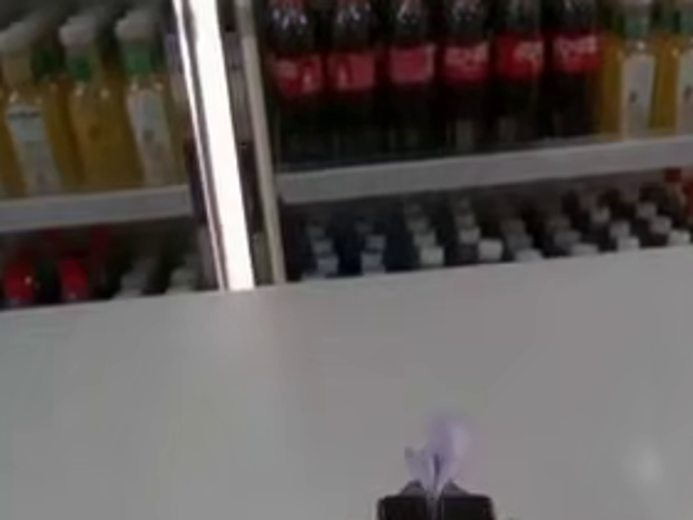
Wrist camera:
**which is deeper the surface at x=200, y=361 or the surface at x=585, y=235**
Of the surface at x=200, y=361 and the surface at x=585, y=235, the more distant from the viewpoint is the surface at x=585, y=235.

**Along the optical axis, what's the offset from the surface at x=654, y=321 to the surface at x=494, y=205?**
The difference in camera distance, the surface at x=494, y=205 minus the surface at x=654, y=321, is 0.866m.

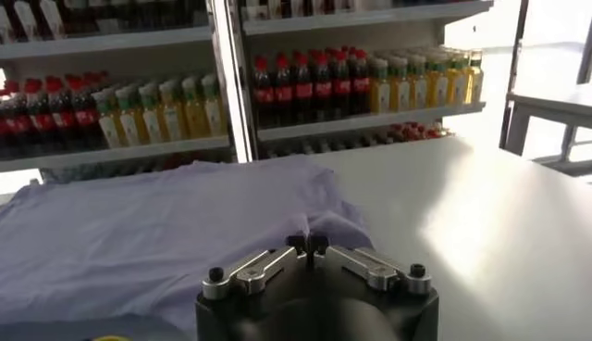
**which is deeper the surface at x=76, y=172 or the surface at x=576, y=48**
Of the surface at x=76, y=172 and the surface at x=576, y=48, the more distant from the viewpoint is the surface at x=576, y=48.

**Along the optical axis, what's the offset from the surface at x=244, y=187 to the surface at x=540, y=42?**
The difference in camera distance, the surface at x=540, y=42 minus the surface at x=244, y=187, is 1.273m.

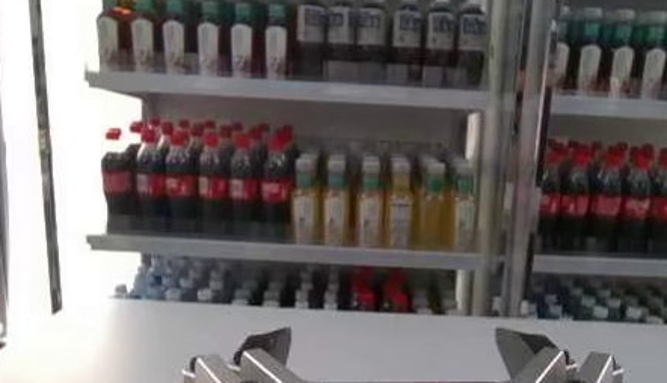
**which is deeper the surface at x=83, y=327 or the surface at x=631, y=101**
Of the surface at x=83, y=327 and the surface at x=631, y=101, the more distant from the viewpoint is the surface at x=631, y=101.

